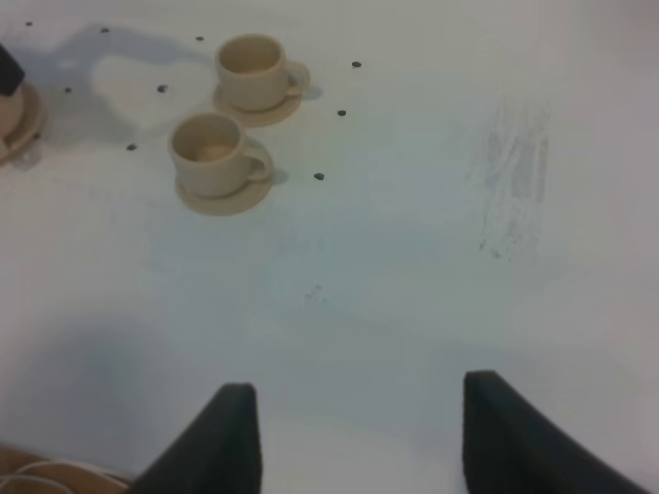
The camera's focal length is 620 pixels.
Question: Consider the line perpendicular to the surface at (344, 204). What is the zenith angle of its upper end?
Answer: 0 deg

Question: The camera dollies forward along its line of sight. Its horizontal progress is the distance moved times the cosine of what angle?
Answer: 53 deg

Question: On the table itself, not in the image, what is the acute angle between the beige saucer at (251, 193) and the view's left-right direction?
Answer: 4 deg

